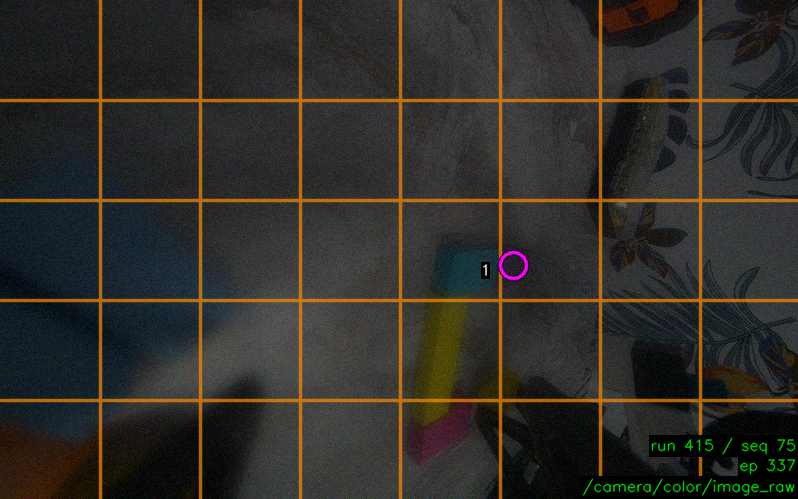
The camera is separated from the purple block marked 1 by 23.8 cm.
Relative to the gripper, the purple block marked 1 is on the right.
